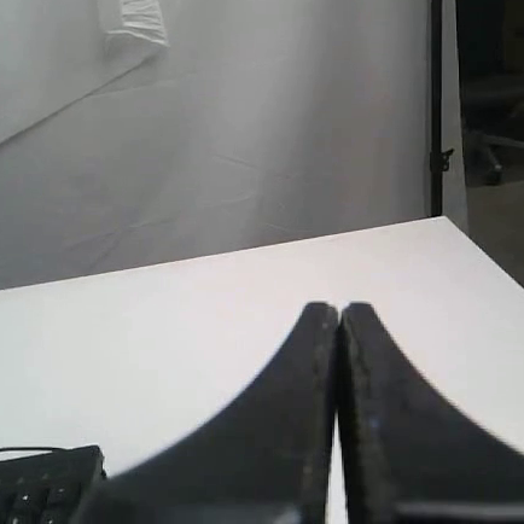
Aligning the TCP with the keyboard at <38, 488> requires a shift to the left.
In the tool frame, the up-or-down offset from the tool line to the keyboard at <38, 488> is 0.185 metres down.
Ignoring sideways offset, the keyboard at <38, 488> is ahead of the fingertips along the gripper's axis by 0.157 metres.
